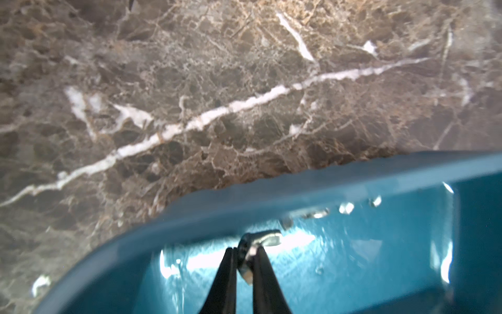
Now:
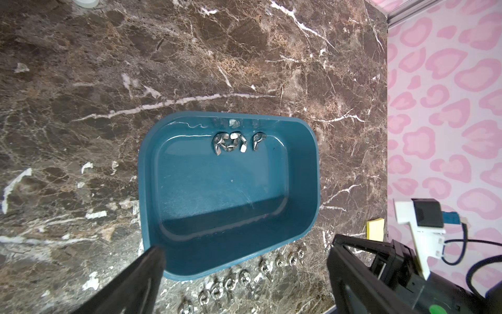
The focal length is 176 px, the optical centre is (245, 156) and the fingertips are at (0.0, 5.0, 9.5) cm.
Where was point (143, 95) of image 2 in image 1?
[116, 126]
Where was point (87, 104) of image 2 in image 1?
[14, 169]
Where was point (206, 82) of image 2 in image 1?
[251, 64]
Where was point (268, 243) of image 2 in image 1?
out of view
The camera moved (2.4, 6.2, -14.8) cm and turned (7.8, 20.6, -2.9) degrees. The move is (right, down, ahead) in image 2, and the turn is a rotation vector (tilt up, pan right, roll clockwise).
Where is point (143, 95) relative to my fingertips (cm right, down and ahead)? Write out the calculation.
Same point in image 1: (116, 126)
Lens distortion: small
Without the rotation = (116, 126) rotated by (-7.8, -20.6, 2.9) degrees = (-16, 131)
Parallax in x = -16 - 143 = -159 px
Pixels from centre = -16 - 245 = -261 px
Depth = (focal length × move right - pixels from centre × move ahead) / parallax = (176 × 2.4 - (-261) × (-14.8)) / (-159) = (422.4 - 3862.8) / (-159) = -3440.4 / (-159) = 21.6 cm
Right of the camera ≈ -12.5 cm
Down from the camera ≈ -7.1 cm
Offset = (right, down, depth) - fingertips = (-12.5, -7.1, 21.6) - (0.0, 5.0, 9.5) = (-12.5, -12.1, 12.1) cm
If I closed now, would that point be between the fingertips? no
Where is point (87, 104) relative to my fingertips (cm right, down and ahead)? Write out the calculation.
Same point in image 1: (14, 169)
Lens distortion: small
Without the rotation = (14, 169) rotated by (-7.8, -20.6, 2.9) degrees = (-360, 194)
Parallax in x = -360 - 87 = -447 px
Pixels from centre = -360 - 245 = -605 px
Depth = (focal length × move right - pixels from centre × move ahead) / parallax = (176 × 2.4 - (-605) × (-14.8)) / (-447) = (422.4 - 8954) / (-447) = -8531.6 / (-447) = 19.1 cm
Right of the camera ≈ -17.1 cm
Down from the camera ≈ -5.3 cm
Offset = (right, down, depth) - fingertips = (-17.1, -5.3, 19.1) - (0.0, 5.0, 9.5) = (-17.1, -10.3, 9.6) cm
If I closed now, would that point be between the fingertips? no
